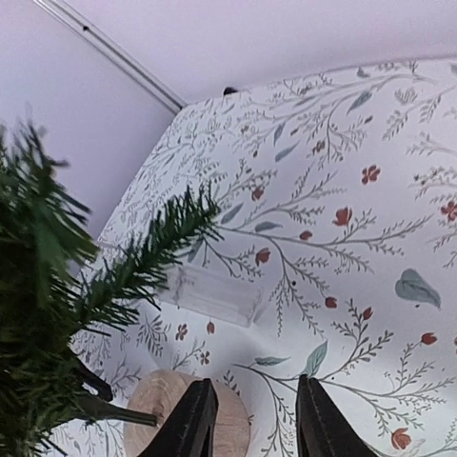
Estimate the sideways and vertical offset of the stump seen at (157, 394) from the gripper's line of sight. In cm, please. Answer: left by 6.2 and down by 9.5
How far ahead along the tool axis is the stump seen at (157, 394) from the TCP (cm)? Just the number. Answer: 6.3
